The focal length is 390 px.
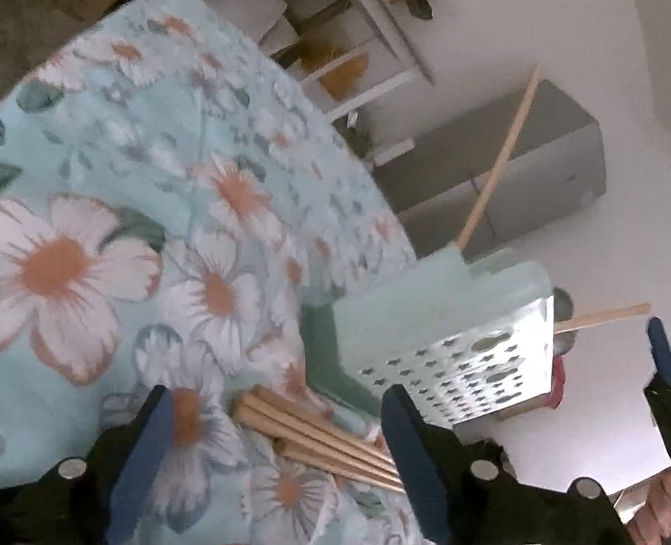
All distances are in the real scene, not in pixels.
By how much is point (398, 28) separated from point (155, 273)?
3.343 feet

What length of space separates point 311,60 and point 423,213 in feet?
3.432

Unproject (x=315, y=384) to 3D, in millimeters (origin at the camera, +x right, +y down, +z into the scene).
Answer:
(-10, 64, 216)

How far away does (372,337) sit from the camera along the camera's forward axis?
20.8cm

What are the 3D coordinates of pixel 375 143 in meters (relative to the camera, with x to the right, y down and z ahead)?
(0.278, -0.846, 2.440)

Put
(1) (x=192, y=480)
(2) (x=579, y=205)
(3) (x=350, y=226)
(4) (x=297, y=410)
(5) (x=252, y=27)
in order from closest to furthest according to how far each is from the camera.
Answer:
(1) (x=192, y=480) → (4) (x=297, y=410) → (3) (x=350, y=226) → (5) (x=252, y=27) → (2) (x=579, y=205)

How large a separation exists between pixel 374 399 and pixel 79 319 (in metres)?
0.190

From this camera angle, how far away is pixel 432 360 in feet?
0.727

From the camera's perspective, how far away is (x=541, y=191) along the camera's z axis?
2.072 metres

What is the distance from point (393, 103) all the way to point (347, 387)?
92.31 inches

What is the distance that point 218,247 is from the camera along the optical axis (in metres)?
0.173

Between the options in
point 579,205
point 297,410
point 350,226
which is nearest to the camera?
point 297,410

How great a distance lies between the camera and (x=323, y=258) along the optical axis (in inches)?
11.17

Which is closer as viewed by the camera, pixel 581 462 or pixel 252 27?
pixel 252 27

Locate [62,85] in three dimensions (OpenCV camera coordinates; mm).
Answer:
(-127, -96, 137)

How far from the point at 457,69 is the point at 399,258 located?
2.161 m

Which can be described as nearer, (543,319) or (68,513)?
(68,513)

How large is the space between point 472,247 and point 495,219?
0.260 m

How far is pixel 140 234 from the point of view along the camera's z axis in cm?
13.2

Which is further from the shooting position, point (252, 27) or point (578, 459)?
point (578, 459)

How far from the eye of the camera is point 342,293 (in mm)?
295

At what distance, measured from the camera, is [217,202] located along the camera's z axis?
0.189 metres

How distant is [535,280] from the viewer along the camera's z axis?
0.173 m
